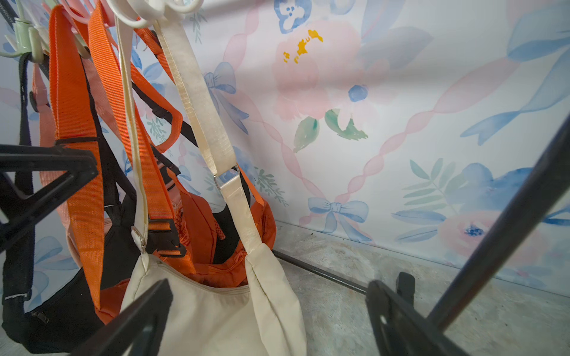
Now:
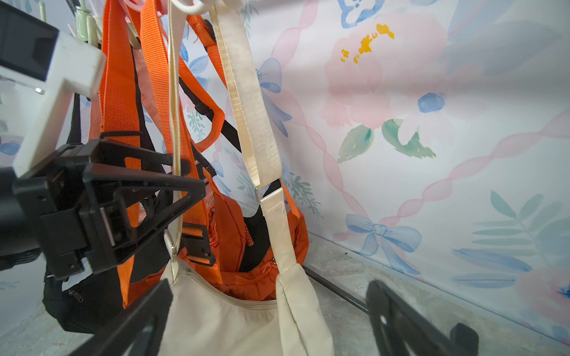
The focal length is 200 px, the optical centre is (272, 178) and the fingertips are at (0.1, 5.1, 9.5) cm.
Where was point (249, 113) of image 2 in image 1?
[199, 110]
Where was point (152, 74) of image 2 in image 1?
[104, 81]
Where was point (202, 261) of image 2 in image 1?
[172, 253]
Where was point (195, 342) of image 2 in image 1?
[173, 328]
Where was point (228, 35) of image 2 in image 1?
[172, 44]
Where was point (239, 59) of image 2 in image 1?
[185, 64]
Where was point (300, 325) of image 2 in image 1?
[270, 296]
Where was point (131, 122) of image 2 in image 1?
[87, 128]
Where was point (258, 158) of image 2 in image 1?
[212, 149]
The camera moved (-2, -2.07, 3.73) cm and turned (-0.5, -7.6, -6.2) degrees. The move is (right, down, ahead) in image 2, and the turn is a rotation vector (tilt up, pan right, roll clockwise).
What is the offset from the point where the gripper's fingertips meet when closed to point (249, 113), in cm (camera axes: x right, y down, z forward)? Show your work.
In image 1: (199, 110)
Lens distortion: small
With the camera's turn undone = (199, 110) rotated by (0.5, 7.6, 6.2) degrees = (235, 105)
Disparity in x = 235 - 249 = -14 px
Pixels from centre = 235 - 272 = -37 px
Depth = (focal length × move right - pixels from centre × move ahead) / disparity = (200 × (-2) - (-37) × 3.73) / (-14) = (-400 - (-138.01)) / (-14) = -261.99 / (-14) = 18.7 cm
Right of the camera ≈ -2.2 cm
Down from the camera ≈ -5.7 cm
From the fingertips = (right, down, depth) - fingertips = (-2.2, -5.7, 18.7) - (0.1, 5.1, 9.5) = (-2.3, -10.8, 9.2) cm
Between the fingers? no
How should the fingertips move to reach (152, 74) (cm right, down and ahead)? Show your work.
In image 1: (104, 81)
Lens distortion: small
With the camera's turn undone = (104, 81) rotated by (0.5, 7.6, 6.2) degrees = (154, 73)
Disparity in x = 154 - 152 = 2 px, too small to triangulate
Estimated depth ≈ 20.1 cm
Right of the camera ≈ -12.1 cm
Down from the camera ≈ -9.7 cm
From the fingertips = (right, down, depth) - fingertips = (-12.1, -9.7, 20.1) - (0.1, 5.1, 9.5) = (-12.2, -14.8, 10.6) cm
Between the fingers? no
